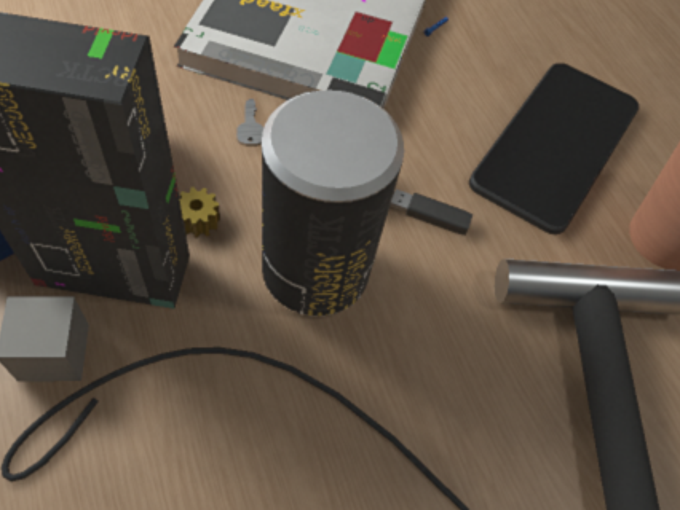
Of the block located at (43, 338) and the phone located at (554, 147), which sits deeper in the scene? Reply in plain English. The phone is further away.
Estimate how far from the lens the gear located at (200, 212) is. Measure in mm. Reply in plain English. About 400 mm from the camera.
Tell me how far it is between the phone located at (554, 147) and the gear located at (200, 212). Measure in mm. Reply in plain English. Approximately 249 mm.
